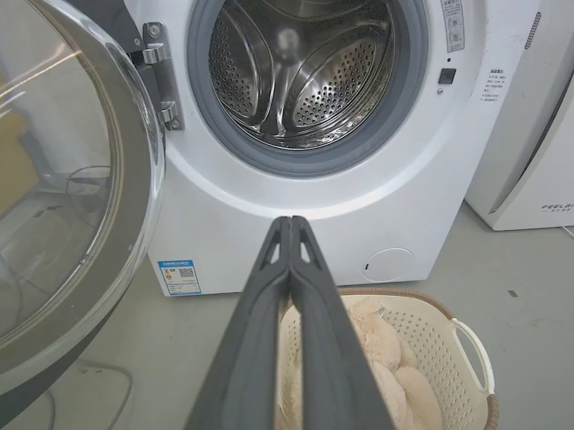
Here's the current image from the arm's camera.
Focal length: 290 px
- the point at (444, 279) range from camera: 0.726 m
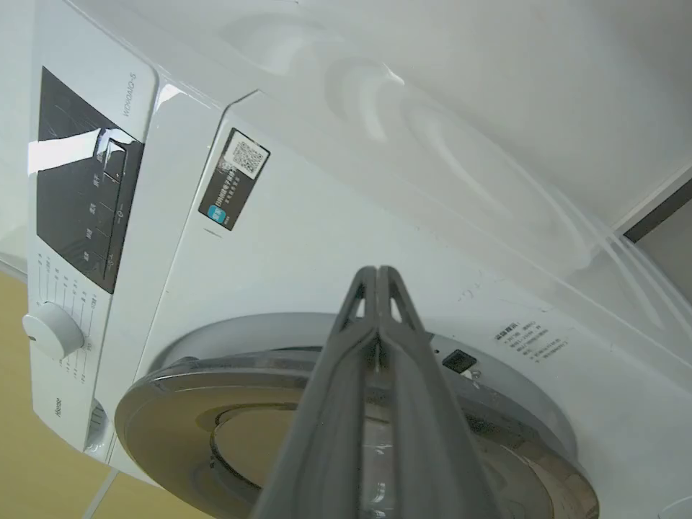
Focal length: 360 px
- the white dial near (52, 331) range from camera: 0.343 m
